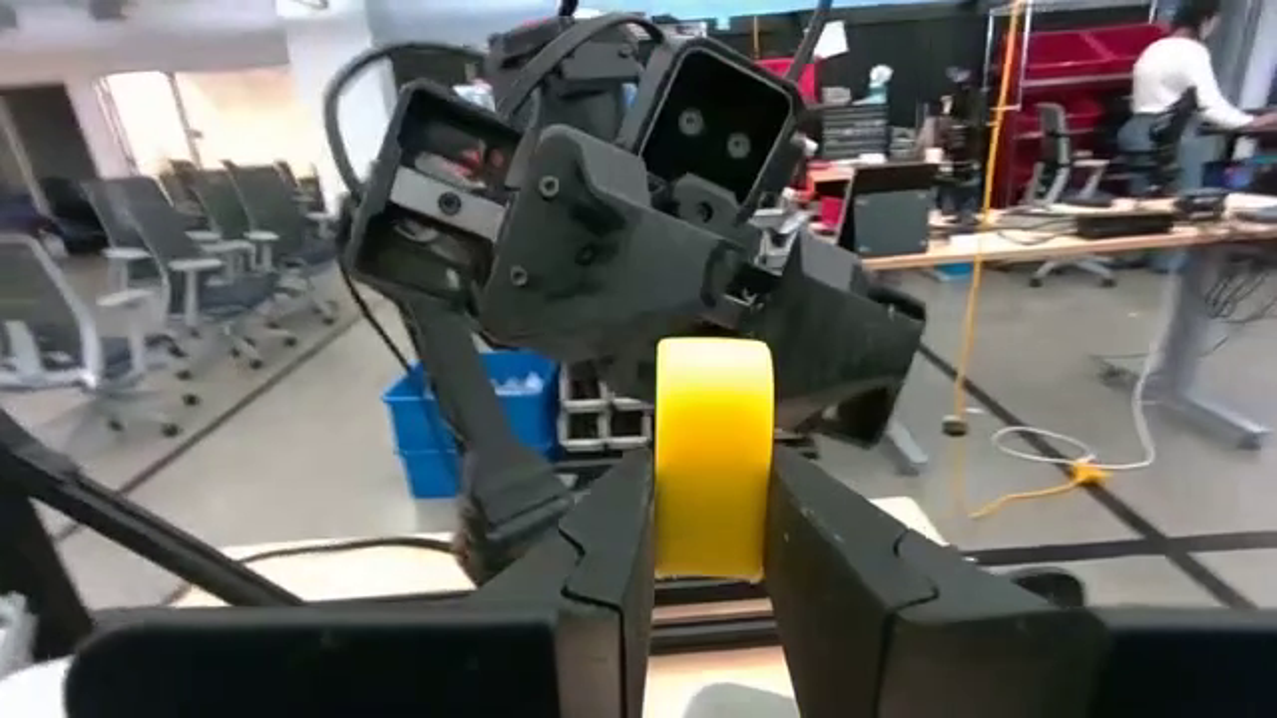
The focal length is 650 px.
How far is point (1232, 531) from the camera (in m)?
1.862
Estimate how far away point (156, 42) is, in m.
4.203
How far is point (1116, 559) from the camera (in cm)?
179.5
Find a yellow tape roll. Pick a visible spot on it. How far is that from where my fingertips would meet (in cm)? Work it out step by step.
Where the fingertips would meet: at (704, 472), depth: about 10.9 cm
Yellow tape roll: at (715, 395), depth: about 9.5 cm
Ahead = object depth - fingertip depth = 9.5 - 10.9 = -1.4 cm
Right of the fingertips: about 0.0 cm
Down from the fingertips: about -1.4 cm
Distance = sqrt(ahead^2 + right^2 + down^2) = sqrt((-1.4)^2 + 0.0^2 + (-1.4)^2) = 2.0 cm
